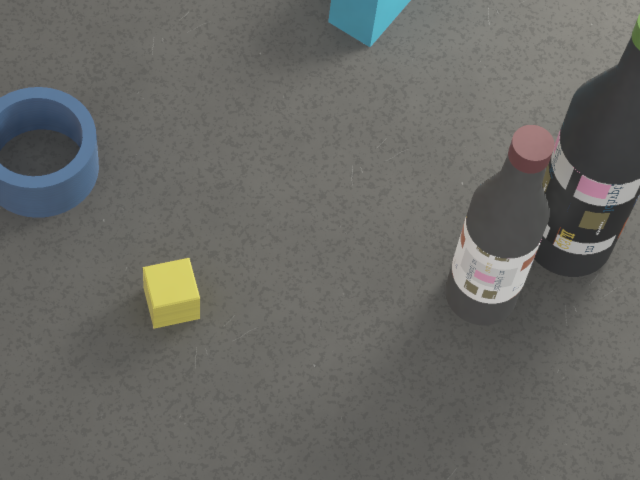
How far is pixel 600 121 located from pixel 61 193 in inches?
17.35

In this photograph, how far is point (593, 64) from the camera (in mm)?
1461

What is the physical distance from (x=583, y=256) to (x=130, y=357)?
37.5 cm

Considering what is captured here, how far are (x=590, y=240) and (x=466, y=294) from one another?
109 mm

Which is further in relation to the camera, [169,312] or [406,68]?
[406,68]

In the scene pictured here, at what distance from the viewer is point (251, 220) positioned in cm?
135.7

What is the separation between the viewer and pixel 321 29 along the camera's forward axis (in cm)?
145.8

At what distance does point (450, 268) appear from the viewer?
4.327 ft

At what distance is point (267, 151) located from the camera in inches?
54.78

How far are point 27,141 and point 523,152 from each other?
462mm

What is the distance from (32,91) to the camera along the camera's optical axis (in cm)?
134.6

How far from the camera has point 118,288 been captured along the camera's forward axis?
1.317m

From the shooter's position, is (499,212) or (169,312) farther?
(169,312)

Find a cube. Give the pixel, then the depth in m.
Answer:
[171,293], 1.276 m

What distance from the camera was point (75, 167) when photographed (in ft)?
4.311

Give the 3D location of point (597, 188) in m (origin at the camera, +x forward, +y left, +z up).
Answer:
(1.230, -0.210, 0.039)

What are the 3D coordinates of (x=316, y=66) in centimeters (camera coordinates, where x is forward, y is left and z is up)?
(143.8, 0.3, 15.4)

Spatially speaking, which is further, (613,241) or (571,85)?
(571,85)
